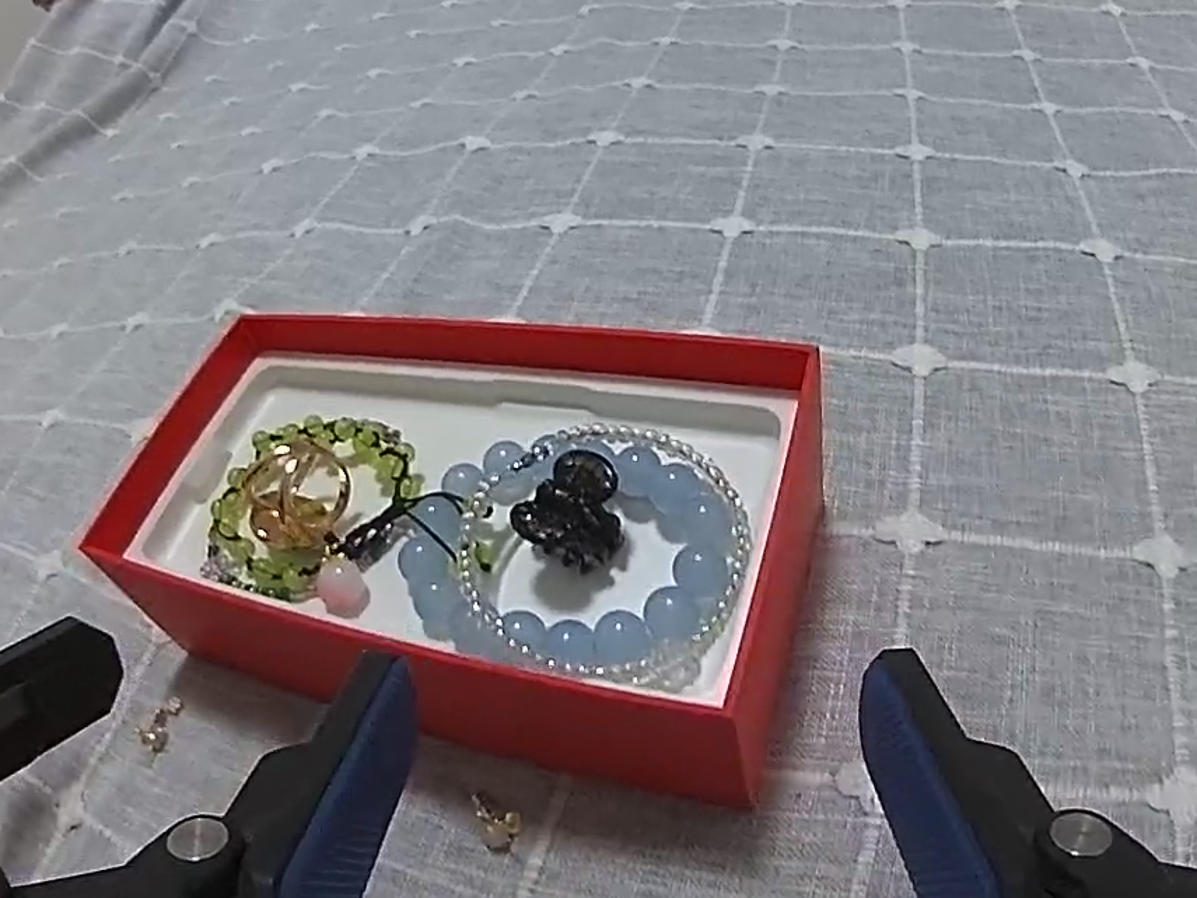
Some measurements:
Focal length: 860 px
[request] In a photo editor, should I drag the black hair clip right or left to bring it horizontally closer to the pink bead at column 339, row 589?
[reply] left
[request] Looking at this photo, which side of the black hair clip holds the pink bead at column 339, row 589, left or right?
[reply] left
